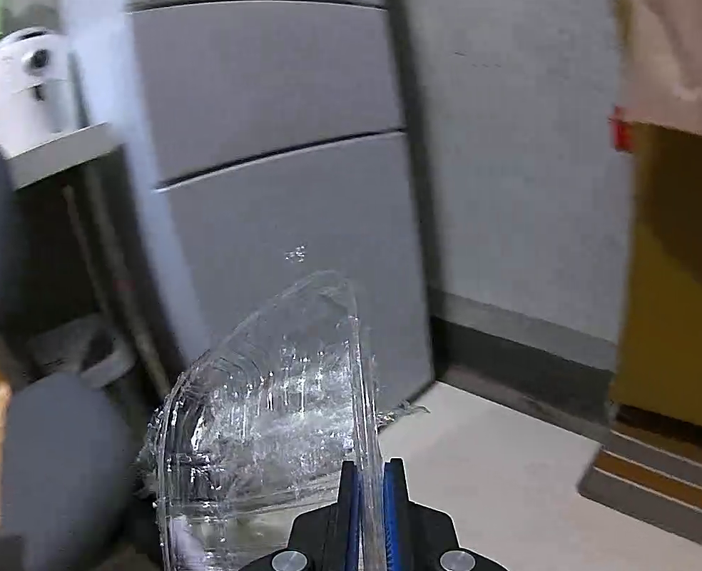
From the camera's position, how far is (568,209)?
75.8 cm

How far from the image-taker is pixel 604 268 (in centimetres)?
74.1

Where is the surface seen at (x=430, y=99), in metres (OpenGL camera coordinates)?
(0.165, 0.409, -0.886)

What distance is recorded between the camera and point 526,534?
61.0 centimetres

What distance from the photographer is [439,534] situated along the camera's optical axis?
7.8cm

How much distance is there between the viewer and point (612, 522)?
22.92 inches

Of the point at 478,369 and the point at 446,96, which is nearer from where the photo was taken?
the point at 446,96

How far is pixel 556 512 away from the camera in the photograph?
0.64 meters

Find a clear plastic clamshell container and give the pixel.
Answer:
(278, 408)

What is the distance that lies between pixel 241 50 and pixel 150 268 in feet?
1.31

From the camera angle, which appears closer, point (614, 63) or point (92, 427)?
point (92, 427)

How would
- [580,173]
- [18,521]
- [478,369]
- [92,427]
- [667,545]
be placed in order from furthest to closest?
[478,369] > [580,173] > [667,545] > [92,427] > [18,521]

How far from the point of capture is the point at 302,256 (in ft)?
2.39

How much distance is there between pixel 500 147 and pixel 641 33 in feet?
1.38

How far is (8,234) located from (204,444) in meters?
0.48

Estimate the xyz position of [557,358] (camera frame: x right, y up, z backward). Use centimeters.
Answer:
(45.0, -14.7, -87.6)

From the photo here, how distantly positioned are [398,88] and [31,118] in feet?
2.35

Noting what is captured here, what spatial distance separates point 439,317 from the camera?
42.85 inches
